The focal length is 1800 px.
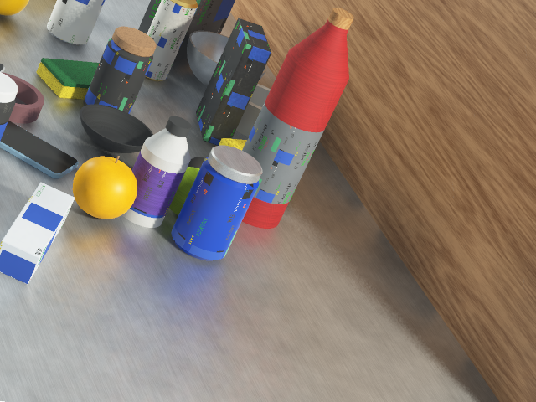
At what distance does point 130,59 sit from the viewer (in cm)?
246.5

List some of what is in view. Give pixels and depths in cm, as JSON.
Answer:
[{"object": "sponge", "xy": [67, 76], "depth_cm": 253.0}, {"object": "box", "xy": [33, 232], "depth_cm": 207.5}]

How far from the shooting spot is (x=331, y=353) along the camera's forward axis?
2204mm

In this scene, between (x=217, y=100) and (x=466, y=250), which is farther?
(x=217, y=100)

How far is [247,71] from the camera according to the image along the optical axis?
2.553 meters

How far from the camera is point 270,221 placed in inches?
95.62

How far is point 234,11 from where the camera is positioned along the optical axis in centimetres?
310.8

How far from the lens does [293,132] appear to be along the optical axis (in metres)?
2.363

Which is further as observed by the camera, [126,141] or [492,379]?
[126,141]

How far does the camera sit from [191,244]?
89.06 inches

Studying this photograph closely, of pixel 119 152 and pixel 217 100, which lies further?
pixel 217 100

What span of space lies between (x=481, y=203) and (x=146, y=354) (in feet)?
1.908

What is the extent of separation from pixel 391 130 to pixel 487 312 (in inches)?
15.20

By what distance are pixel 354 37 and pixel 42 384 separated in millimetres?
1037

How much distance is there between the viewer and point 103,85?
97.95 inches

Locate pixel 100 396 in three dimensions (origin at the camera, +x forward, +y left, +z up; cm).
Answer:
(191.0, 17.8, -20.8)

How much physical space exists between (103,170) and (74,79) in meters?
0.347

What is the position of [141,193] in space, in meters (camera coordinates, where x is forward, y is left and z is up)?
(2.270, 0.160, 0.010)
